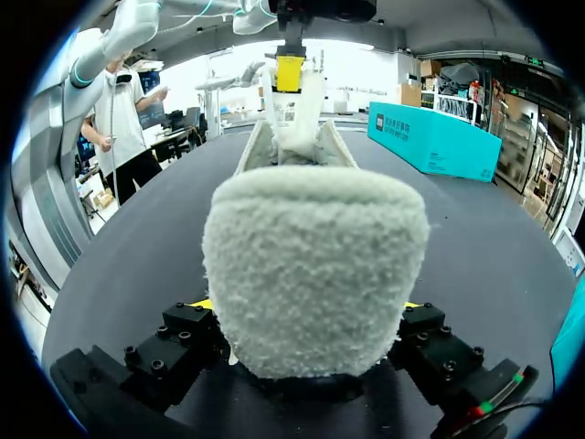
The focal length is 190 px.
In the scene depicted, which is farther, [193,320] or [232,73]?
[232,73]

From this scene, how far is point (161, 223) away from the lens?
0.219 meters

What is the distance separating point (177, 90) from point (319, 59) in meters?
3.753

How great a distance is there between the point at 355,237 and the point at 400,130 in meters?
0.492

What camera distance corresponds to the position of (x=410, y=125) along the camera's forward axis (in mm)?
355

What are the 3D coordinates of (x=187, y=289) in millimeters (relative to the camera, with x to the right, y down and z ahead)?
(-102, 56, 139)

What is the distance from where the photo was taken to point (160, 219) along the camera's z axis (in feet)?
0.744

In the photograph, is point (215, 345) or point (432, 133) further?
point (432, 133)

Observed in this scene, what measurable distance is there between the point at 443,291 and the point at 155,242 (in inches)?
12.44

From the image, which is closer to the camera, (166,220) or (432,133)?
(166,220)

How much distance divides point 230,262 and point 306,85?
14.5cm

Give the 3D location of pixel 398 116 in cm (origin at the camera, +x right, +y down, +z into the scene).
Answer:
(24.3, -28.2, 39.8)

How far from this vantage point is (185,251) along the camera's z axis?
17.5cm

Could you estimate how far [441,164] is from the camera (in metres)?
0.332

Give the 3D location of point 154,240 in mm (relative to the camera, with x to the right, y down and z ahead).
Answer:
(-193, 20, 189)

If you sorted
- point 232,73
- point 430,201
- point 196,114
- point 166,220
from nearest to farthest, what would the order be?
1. point 166,220
2. point 430,201
3. point 232,73
4. point 196,114

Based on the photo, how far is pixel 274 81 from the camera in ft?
0.397

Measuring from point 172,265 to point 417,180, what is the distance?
404 mm

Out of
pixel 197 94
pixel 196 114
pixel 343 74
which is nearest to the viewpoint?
pixel 197 94

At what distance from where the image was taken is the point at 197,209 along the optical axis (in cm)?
24.3

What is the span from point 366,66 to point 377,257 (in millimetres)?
4493

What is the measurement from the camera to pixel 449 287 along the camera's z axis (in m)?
0.132

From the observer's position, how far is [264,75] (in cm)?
11.4
